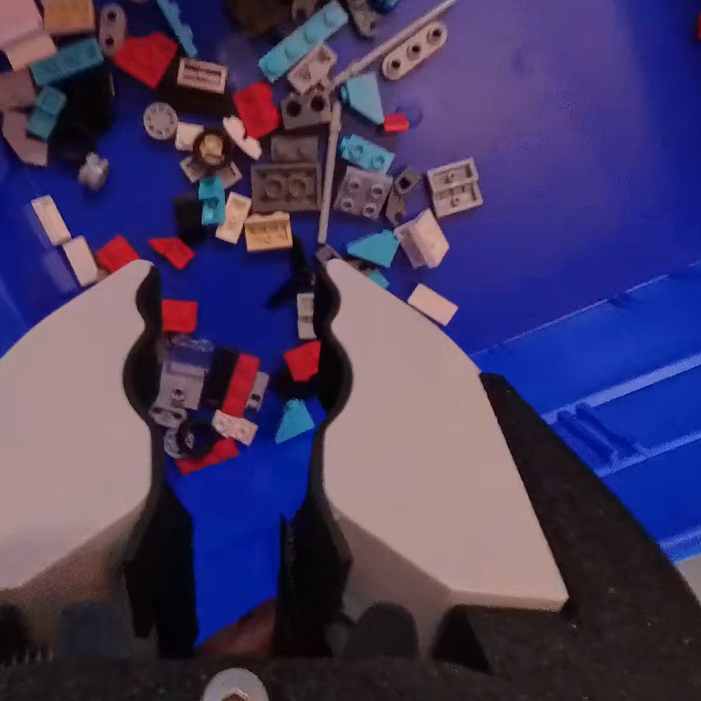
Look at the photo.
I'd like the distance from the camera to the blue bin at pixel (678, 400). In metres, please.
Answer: 0.179
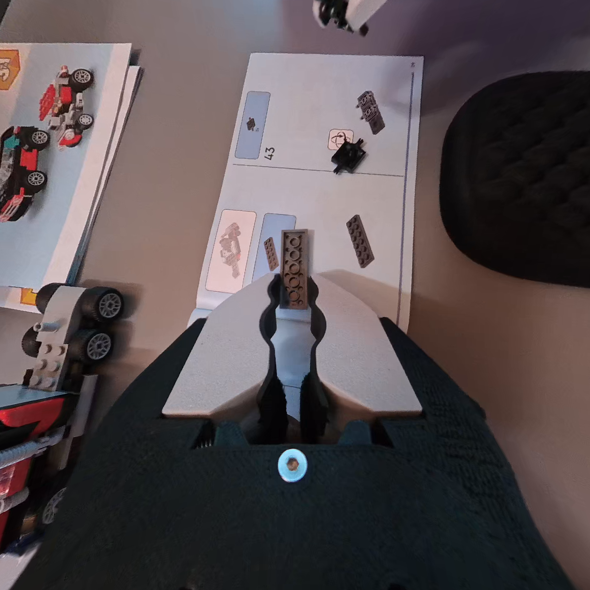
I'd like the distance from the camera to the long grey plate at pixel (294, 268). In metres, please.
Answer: 0.148
